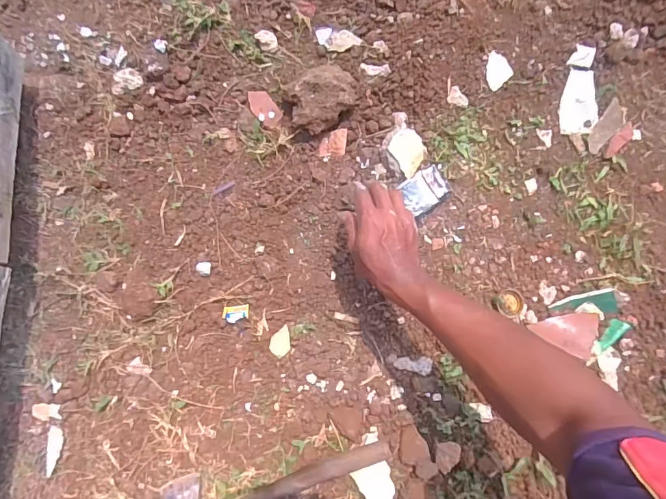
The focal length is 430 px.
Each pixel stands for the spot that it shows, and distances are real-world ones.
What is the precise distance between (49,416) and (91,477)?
3.94 inches

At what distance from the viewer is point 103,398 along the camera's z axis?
1.934 ft

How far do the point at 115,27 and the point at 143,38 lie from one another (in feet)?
0.155

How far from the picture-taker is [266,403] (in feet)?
1.927

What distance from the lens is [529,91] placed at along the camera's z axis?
688 mm

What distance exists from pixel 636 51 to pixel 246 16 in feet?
2.086

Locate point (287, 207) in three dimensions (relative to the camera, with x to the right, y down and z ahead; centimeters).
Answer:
(-6.9, -6.4, 65.6)

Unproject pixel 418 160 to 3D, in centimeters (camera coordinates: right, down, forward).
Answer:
(12.9, -13.4, 64.7)

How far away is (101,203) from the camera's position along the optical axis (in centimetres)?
64.3

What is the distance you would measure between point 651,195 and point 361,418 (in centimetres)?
54.9

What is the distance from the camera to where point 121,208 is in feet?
2.109

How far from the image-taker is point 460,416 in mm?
581

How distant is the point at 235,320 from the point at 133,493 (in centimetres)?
25.1

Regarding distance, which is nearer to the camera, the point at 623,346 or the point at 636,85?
the point at 623,346

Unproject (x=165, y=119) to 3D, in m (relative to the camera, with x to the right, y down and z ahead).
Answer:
(-0.257, -0.201, 0.661)

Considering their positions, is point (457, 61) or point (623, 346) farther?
point (457, 61)

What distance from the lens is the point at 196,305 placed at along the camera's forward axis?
2.023 ft

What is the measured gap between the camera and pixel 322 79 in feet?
2.094

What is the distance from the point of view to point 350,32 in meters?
0.694

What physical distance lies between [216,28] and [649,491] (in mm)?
750
